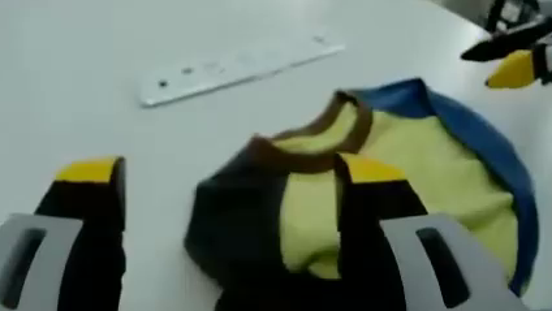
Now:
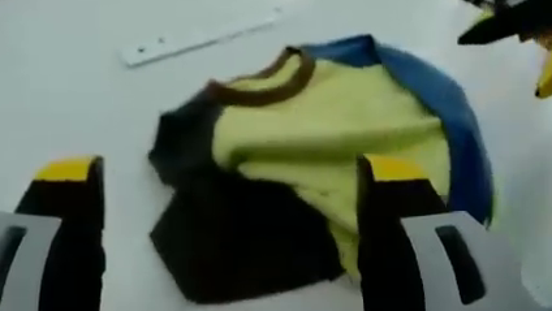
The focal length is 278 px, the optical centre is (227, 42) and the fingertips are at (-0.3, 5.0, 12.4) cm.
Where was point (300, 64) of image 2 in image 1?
[356, 116]
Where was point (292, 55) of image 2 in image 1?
[344, 103]
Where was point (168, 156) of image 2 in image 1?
[210, 243]
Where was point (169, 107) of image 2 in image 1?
[208, 174]
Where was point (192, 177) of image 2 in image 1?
[243, 275]
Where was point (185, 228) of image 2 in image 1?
out of view
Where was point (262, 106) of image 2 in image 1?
[318, 172]
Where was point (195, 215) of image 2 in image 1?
out of view
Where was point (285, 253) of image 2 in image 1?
out of view
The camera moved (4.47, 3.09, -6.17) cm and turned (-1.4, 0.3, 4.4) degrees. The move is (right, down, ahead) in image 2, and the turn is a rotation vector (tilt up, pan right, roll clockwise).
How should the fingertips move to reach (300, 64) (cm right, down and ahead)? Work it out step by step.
Match in image 1: (356, 116)
Lens distortion: too large to triangulate
Depth ≈ 30.3 cm
Right of the camera = (x - centre x) * depth / focal length = (300 - 227) * 30.3 / 278 = 8.0 cm
Down from the camera = (y - centre y) * depth / focal length = (64 - 42) * 30.3 / 278 = 2.4 cm
Offset = (right, down, depth) - fingertips = (8.0, 2.4, 30.3) - (-0.3, 5.0, 12.4) = (8.3, -2.6, 17.9) cm
Would closing now pinch that exact spot? no
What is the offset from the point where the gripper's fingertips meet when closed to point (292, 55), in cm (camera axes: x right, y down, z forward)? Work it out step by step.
Match in image 1: (344, 103)
Lens distortion: too large to triangulate
Depth ≈ 32.6 cm
Right of the camera ≈ 7.8 cm
Down from the camera ≈ 1.5 cm
Offset = (right, down, depth) - fingertips = (7.8, 1.5, 32.6) - (-0.3, 5.0, 12.4) = (8.1, -3.5, 20.2) cm
Would closing now pinch that exact spot? no
